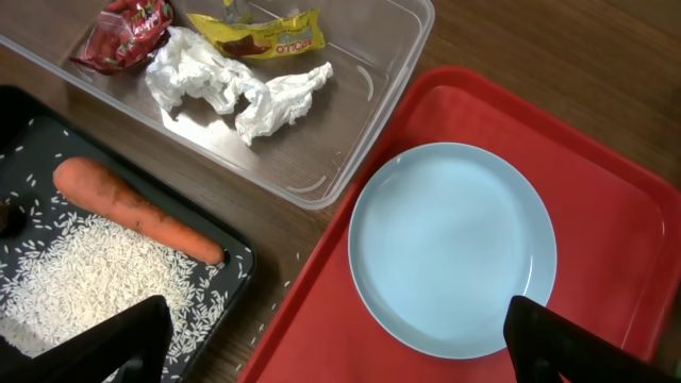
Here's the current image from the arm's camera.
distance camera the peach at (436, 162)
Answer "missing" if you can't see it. missing
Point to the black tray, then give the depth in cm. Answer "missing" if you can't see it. (239, 261), 30 centimetres
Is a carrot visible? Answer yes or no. yes
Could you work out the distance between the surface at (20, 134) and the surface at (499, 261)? My estimate is 45 centimetres.
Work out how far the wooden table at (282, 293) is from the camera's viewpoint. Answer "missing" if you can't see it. The camera is 30 centimetres from the wooden table at (282, 293).
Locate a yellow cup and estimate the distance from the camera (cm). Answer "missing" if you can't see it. missing
